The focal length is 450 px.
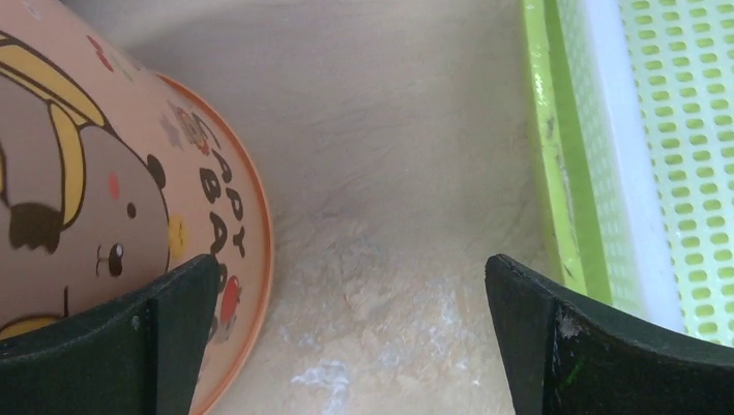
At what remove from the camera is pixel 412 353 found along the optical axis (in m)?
0.26

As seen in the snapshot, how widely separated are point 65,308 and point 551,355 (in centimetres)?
11.1

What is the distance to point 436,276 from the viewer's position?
26.3 cm

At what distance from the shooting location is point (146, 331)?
96 mm

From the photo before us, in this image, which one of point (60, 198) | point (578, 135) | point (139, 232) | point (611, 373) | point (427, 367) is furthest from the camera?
point (427, 367)

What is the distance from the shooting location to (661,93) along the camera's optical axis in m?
0.27

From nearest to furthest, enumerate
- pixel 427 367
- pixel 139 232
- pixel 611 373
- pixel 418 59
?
pixel 611 373 → pixel 139 232 → pixel 427 367 → pixel 418 59

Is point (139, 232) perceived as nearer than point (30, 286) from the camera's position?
No

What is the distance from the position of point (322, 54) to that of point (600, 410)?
0.25 meters

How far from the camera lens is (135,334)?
0.300ft

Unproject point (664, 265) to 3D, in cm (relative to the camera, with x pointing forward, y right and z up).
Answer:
(15.4, 10.2, -2.0)

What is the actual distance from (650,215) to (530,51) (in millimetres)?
85

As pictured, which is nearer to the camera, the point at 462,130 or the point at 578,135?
the point at 578,135

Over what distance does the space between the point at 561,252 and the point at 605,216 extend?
0.074ft

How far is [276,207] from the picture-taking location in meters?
0.27

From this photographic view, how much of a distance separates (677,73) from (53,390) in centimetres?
32.4

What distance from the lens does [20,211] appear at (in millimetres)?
88

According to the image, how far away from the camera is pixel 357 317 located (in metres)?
0.26

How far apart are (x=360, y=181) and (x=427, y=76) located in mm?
78

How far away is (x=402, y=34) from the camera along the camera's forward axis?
283mm

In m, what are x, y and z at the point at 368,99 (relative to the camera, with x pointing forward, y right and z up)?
(0.278, 0.000, 0.066)

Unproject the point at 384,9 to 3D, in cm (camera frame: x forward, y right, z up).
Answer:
(28.6, 1.1, 12.5)
